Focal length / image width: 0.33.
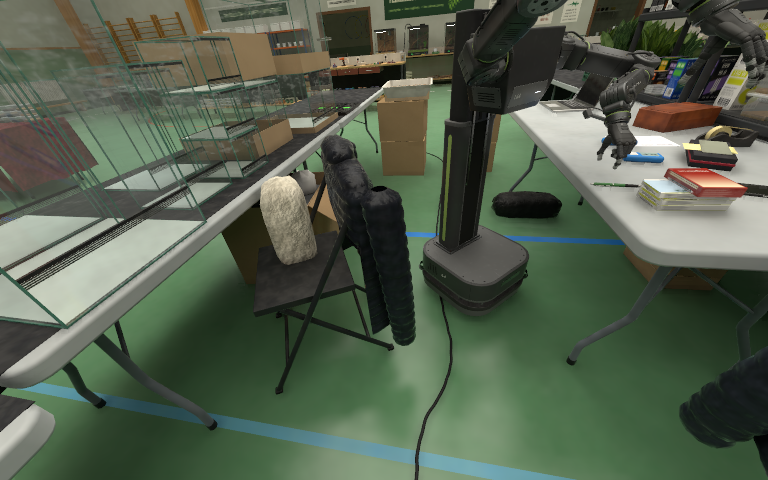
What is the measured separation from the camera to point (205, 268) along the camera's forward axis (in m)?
1.882

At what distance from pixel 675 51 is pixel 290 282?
9.324 feet

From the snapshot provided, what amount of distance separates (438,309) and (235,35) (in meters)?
1.548

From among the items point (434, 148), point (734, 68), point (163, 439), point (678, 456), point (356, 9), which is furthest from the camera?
point (356, 9)

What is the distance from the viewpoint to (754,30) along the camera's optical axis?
484mm

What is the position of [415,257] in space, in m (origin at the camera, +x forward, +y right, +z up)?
(1.816, 0.207, -0.115)

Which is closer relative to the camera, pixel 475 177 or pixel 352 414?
pixel 352 414

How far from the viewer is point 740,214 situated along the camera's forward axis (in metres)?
0.691

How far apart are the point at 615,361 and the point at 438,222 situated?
4.271 feet

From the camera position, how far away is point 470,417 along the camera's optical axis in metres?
1.025

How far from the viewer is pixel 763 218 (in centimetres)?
67.0

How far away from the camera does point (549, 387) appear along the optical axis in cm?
109.1

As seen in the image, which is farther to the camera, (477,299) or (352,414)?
(477,299)

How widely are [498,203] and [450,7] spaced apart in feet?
28.847

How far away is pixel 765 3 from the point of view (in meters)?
1.103

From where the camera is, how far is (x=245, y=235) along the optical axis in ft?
4.919

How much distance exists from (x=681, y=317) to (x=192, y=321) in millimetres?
2458

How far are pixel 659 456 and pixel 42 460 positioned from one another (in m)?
2.147

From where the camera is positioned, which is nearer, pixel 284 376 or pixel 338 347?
pixel 284 376

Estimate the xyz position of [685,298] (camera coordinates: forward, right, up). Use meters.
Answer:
(1.393, 1.520, -0.295)

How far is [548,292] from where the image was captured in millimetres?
1490

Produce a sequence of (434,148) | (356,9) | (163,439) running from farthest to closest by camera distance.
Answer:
(356,9) → (434,148) → (163,439)

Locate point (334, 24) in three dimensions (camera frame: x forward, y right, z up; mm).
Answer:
(11837, -2122, 9236)
